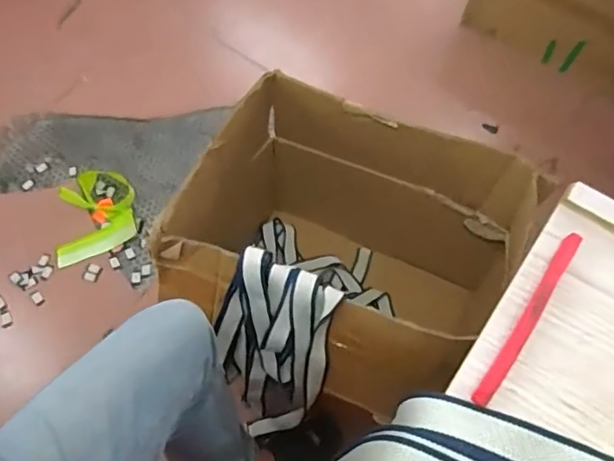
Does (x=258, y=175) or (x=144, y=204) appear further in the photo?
(x=144, y=204)

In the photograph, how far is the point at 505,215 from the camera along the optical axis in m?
1.054

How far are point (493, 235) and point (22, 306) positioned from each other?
1.050m

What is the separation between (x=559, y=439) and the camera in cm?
43.8

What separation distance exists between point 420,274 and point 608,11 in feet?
2.860

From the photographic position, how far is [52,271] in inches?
51.24

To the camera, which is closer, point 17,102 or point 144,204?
point 144,204

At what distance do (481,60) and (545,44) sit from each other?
0.184 m

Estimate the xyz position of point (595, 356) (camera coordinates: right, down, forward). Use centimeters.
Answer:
(24.8, 10.9, 48.0)

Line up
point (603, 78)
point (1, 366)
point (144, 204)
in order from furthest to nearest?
point (603, 78)
point (144, 204)
point (1, 366)

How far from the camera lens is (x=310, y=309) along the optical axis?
2.730 ft

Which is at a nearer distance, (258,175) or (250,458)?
(250,458)

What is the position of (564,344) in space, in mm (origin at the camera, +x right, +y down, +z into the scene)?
(223, 98, 483)

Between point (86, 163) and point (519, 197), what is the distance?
106.4 cm

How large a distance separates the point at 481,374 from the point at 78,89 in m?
1.575

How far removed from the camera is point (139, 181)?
1.439m

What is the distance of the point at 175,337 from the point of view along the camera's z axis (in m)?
0.692

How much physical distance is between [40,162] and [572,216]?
136.3 cm

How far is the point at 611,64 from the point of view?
1540 mm

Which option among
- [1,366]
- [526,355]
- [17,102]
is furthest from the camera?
[17,102]

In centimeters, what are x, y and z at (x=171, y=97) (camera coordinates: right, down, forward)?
(-45.3, -44.7, 187.1)

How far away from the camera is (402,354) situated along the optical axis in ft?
2.851

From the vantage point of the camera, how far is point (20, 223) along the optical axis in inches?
53.86
